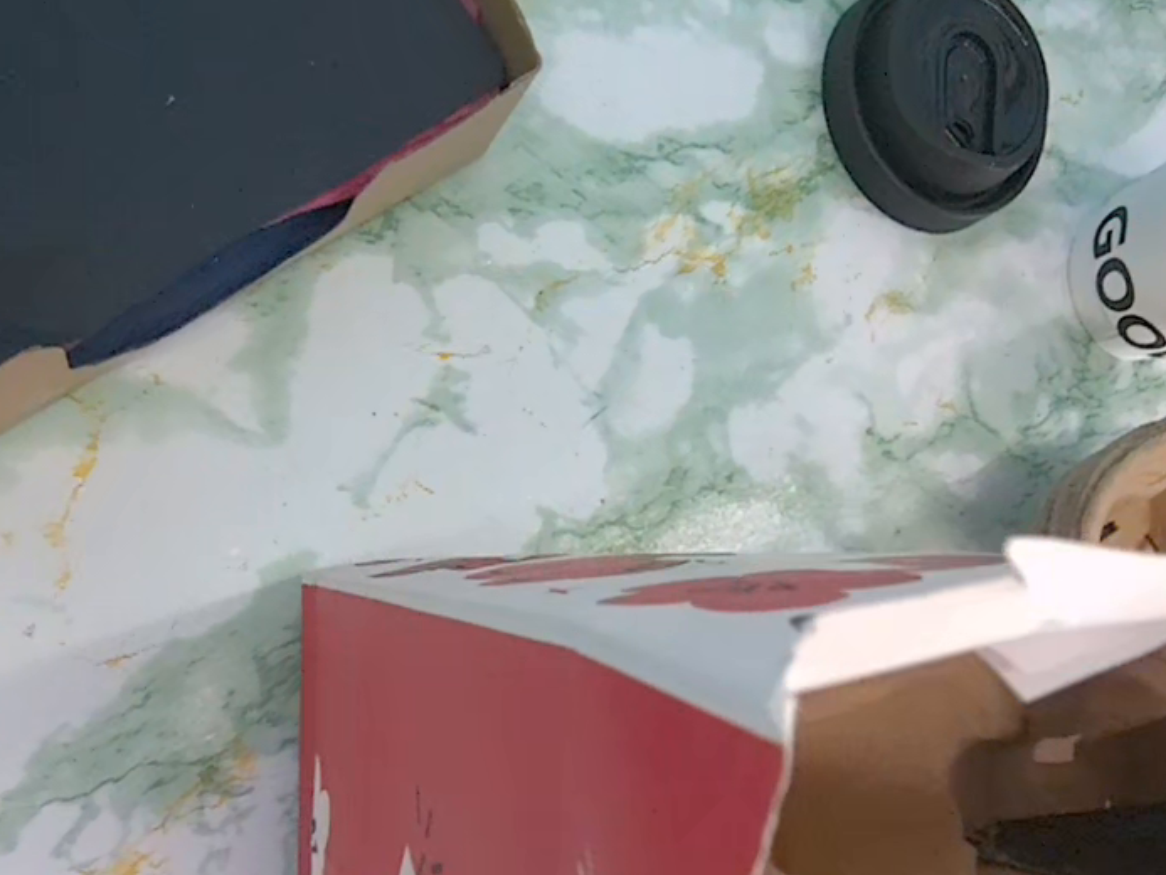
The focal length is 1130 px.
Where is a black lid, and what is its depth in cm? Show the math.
Pixel: (934, 83)
Edge pixels: (840, 161), (1031, 33)
Span in pixels = √((1031 − 840)² + (161 − 33)²) = 230 px
Real span ≈ 8.7 cm
Distance = focal length × real span / span in pixels = 1130 × 8.7 / 230 = 42.7 cm
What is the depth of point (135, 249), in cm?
26.7
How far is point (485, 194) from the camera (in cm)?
35.9
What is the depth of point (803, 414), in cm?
40.3
